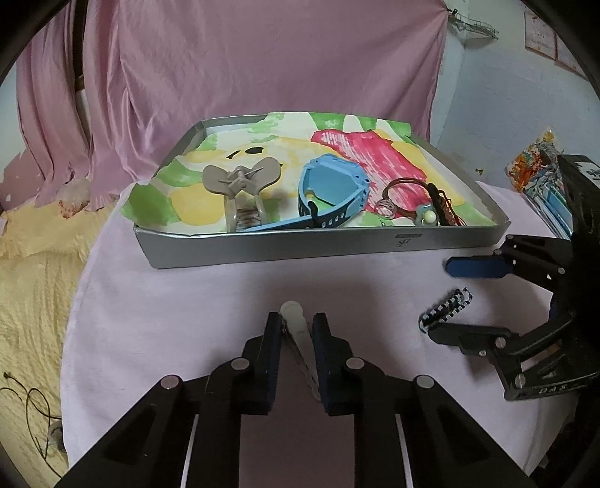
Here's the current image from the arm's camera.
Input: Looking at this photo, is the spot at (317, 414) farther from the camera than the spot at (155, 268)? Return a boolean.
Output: false
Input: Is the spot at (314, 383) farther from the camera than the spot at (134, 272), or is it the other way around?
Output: the spot at (134, 272)
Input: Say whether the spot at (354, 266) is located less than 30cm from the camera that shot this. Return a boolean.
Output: true
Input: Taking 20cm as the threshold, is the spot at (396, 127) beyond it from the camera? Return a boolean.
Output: true
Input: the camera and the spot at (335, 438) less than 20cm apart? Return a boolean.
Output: true
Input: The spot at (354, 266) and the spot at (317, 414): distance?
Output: about 9.9cm
